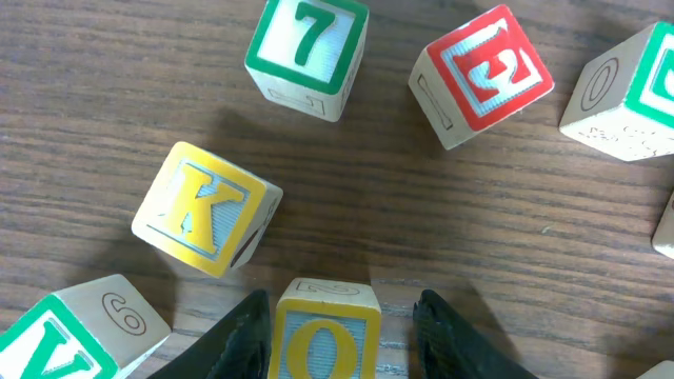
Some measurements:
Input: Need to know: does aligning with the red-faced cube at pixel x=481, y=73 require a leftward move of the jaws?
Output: nope
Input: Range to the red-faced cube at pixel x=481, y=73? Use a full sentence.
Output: The range from the camera to the red-faced cube at pixel x=481, y=73 is 10.0 cm.
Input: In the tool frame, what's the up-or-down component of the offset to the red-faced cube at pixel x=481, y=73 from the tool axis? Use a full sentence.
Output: In the wrist camera image, the vertical offset of the red-faced cube at pixel x=481, y=73 from the gripper's pointing line is 5.9 cm up.
